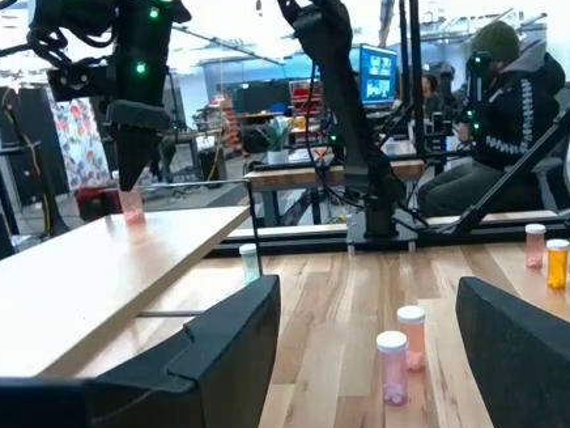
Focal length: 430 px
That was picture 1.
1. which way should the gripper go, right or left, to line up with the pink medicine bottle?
right
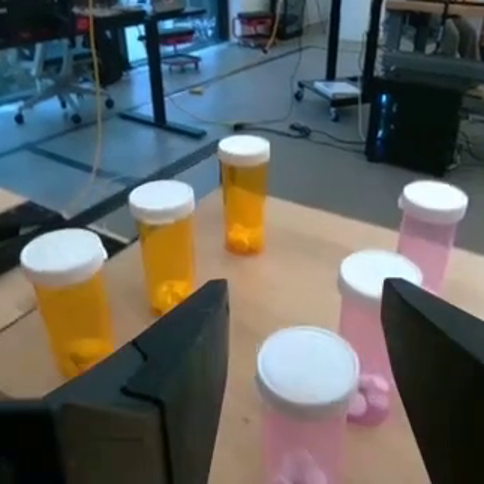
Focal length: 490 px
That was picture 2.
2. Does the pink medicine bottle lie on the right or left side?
right
